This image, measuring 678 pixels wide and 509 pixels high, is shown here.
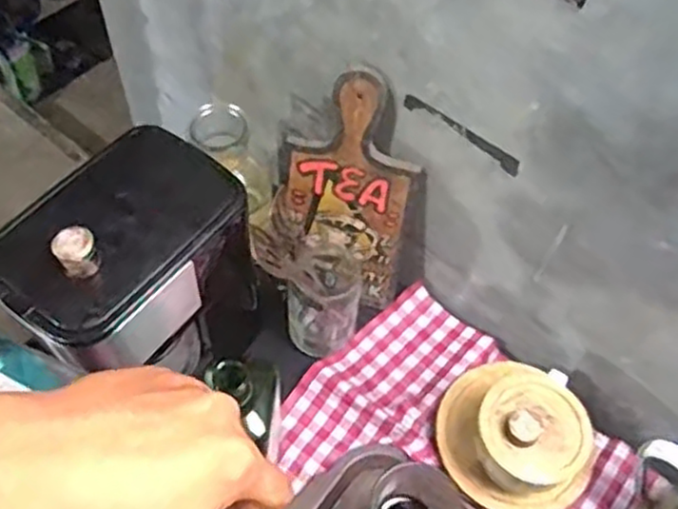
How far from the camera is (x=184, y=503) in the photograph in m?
0.272

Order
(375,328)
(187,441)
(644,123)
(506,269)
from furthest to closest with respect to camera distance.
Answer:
(375,328), (506,269), (644,123), (187,441)

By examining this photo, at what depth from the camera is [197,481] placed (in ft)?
0.898

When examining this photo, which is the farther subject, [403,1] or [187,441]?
[403,1]

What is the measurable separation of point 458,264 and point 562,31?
1.105 ft

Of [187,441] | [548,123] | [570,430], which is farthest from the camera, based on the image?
[570,430]

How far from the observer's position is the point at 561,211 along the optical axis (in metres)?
0.619

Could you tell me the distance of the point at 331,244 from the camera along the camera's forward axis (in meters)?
0.777

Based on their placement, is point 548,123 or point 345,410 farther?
point 345,410

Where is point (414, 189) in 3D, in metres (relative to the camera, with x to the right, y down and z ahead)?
(0.078, -0.067, 0.724)

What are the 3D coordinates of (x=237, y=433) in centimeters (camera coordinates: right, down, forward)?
(-4.1, 7.2, 29.0)

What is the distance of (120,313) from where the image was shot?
0.536m

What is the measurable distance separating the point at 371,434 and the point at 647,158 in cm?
39.4

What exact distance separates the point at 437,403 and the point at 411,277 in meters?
0.154

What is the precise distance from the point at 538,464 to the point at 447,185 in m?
0.273

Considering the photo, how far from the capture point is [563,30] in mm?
496

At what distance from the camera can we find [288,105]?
800 millimetres

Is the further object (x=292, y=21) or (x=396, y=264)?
(x=396, y=264)

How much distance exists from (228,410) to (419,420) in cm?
48.1

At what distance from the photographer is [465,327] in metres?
0.831

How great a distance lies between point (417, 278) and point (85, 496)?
0.602m

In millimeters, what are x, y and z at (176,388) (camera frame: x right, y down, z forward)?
(-69, 56, 300)

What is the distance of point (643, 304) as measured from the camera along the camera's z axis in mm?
624
